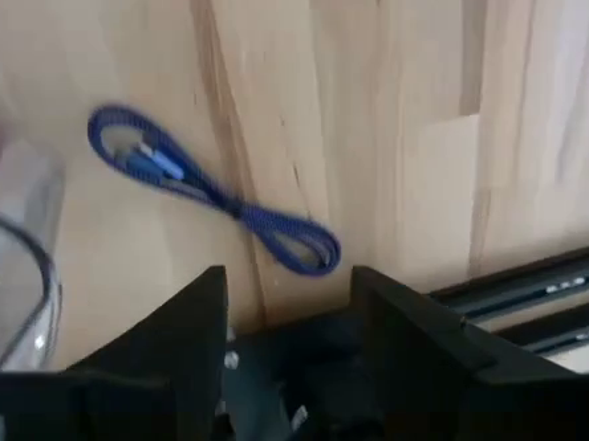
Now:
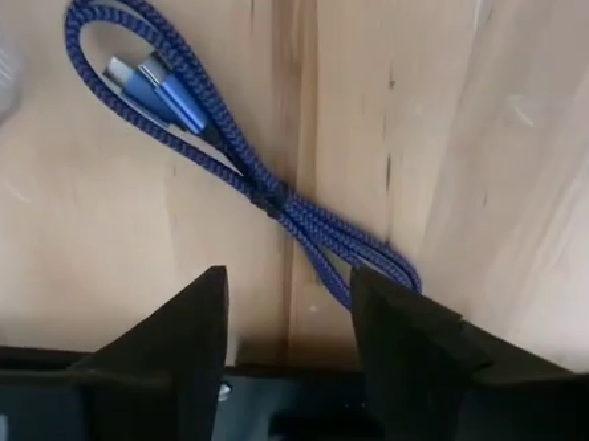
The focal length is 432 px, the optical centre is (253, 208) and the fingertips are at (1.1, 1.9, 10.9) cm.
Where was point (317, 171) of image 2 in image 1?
[254, 183]
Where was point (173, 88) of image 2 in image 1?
[159, 156]
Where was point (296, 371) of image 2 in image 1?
[279, 330]
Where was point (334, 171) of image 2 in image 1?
[265, 181]
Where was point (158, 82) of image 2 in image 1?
[149, 156]
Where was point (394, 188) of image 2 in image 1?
[302, 183]
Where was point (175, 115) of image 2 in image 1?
[165, 173]
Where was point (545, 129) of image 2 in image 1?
[371, 130]
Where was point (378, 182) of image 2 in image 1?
[293, 182]
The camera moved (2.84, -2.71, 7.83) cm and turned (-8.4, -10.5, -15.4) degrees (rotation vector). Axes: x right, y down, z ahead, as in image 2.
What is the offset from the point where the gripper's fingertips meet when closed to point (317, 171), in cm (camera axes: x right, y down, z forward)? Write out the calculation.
Same point in image 1: (254, 183)
Lens distortion: small
Corrected for the turn = (254, 183) rotated by (8.4, 10.5, 15.4) degrees = (350, 130)
Shift in y = 130 - 171 = -41 px
Pixels from centre = 130 - 208 = -78 px
Depth = (focal length * move down - pixels from centre * move ahead) / shift = (432 * (-2.71) - (-78) * 7.83) / (-41) = (-1170.72 - (-610.74)) / (-41) = -559.98 / (-41) = 13.7 cm
Right of the camera = (x - centre x) * depth / focal length = (317 - 253) * 13.7 / 432 = 2.0 cm
Down from the camera = (y - centre y) * depth / focal length = (171 - 208) * 13.7 / 432 = -1.2 cm
Offset = (right, down, depth) - fingertips = (2.0, -1.2, 13.7) - (1.1, 1.9, 10.9) = (0.9, -3.1, 2.8) cm
Would the fingertips close on that exact spot? no
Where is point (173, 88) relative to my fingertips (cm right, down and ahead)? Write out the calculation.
Same point in image 1: (159, 156)
Lens distortion: small
Corrected for the turn = (159, 156) rotated by (8.4, 10.5, 15.4) degrees = (263, 79)
Shift in x = 263 - 173 = 90 px
Pixels from centre = 263 - 253 = 10 px
Depth = (focal length * move right - pixels from centre * move ahead) / shift = (432 * 2.84 - 10 * 7.83) / 90 = (1226.88 - 78.3) / 90 = 1148.58 / 90 = 12.8 cm
Right of the camera = (x - centre x) * depth / focal length = (173 - 253) * 12.8 / 432 = -2.4 cm
Down from the camera = (y - centre y) * depth / focal length = (88 - 208) * 12.8 / 432 = -3.6 cm
Offset = (right, down, depth) - fingertips = (-2.4, -3.6, 12.8) - (1.1, 1.9, 10.9) = (-3.5, -5.5, 1.9) cm
Would the fingertips close on that exact spot? no
